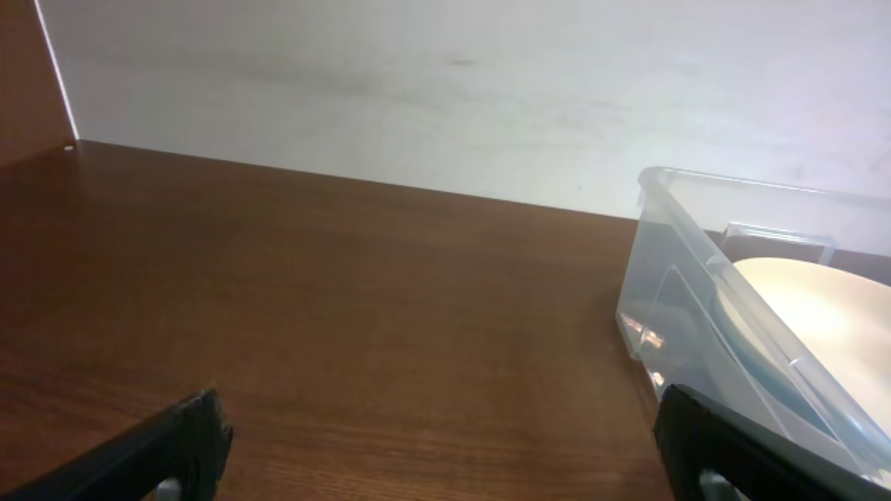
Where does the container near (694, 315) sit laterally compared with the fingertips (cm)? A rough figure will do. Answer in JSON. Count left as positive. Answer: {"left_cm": -16}
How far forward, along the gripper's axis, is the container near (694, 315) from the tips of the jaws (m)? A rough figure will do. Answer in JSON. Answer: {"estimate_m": 0.17}
